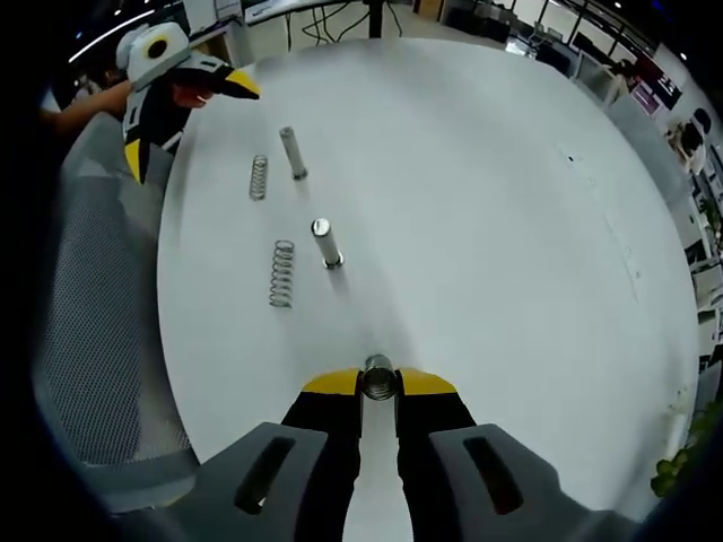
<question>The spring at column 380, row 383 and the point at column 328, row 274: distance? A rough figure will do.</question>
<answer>0.10 metres</answer>
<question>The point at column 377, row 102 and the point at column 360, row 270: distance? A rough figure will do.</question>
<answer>0.24 metres</answer>
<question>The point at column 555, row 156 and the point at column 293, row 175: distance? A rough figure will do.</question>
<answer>0.37 metres</answer>
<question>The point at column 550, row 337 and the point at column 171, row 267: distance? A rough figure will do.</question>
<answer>0.38 metres</answer>
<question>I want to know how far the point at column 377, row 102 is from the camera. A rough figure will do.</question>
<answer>0.27 metres</answer>
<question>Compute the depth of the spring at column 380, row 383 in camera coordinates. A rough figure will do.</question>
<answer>0.11 metres</answer>
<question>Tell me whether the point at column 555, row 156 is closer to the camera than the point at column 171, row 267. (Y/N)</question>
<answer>N</answer>
